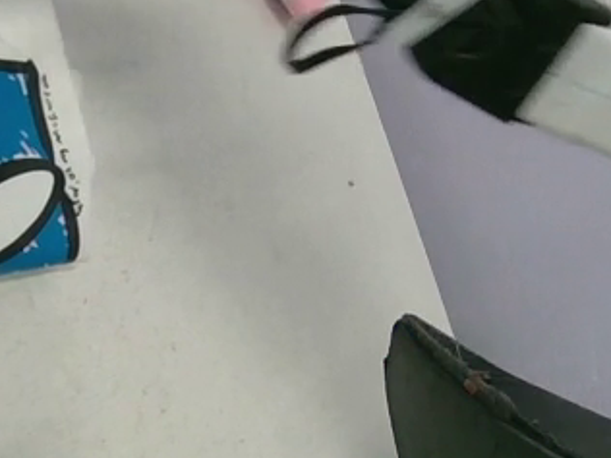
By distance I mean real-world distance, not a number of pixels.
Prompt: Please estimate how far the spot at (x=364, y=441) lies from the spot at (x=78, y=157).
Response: Around 0.347 m.

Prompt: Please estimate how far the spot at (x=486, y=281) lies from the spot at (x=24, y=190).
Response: Around 0.595 m.

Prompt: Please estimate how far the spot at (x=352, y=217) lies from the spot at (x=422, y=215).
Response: Around 0.191 m.

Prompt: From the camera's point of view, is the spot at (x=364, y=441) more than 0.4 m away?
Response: Yes.

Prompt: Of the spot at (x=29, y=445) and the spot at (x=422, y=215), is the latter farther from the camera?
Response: Yes.

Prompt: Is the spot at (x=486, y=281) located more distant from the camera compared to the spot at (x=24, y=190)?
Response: Yes.

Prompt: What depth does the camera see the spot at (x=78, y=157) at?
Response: Around 0.387 m.

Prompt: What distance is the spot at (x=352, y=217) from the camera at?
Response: Around 0.692 m.

